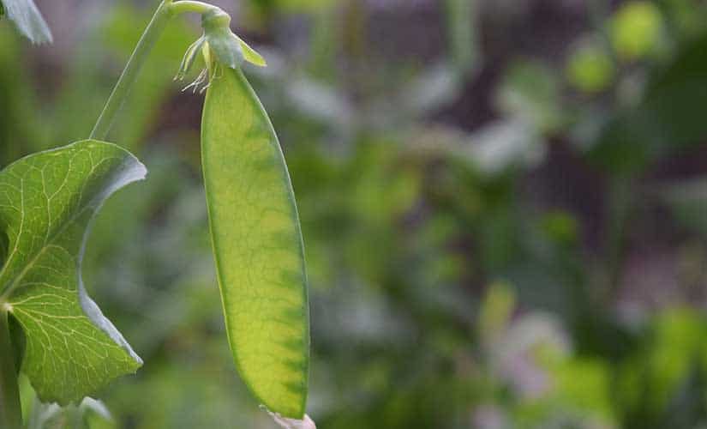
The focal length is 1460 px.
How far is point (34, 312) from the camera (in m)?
0.314
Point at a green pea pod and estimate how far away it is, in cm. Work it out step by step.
Position in the image: (255, 243)
Edge pixels: (227, 68), (284, 415)
Apparent span = sqrt((284 - 227)**2 + (415 - 68)**2) = 352 px
Physical span ~ 7.3 cm
Distance = focal length * physical span / apparent span = 1460 * 7.3 / 352 = 30.3 cm
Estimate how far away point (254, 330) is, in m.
0.307
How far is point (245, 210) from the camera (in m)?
0.303
